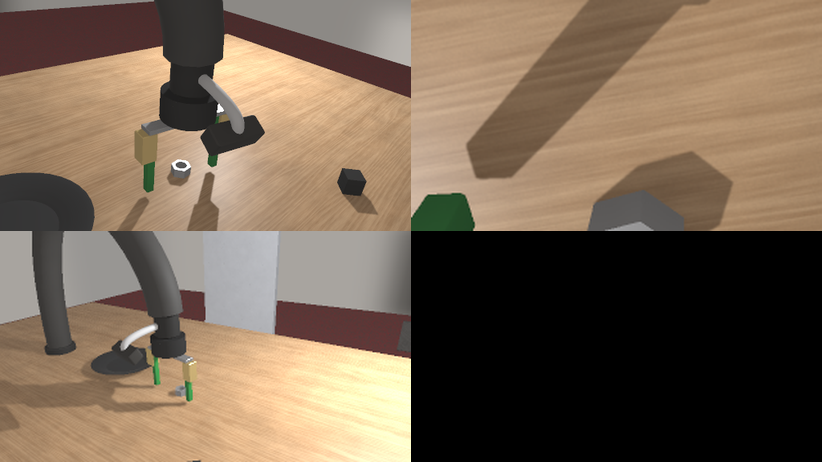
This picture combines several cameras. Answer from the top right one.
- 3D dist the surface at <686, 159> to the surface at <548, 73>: 4.2 centimetres
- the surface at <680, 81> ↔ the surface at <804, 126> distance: 3.5 centimetres
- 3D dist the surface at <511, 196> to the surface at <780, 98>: 7.8 centimetres
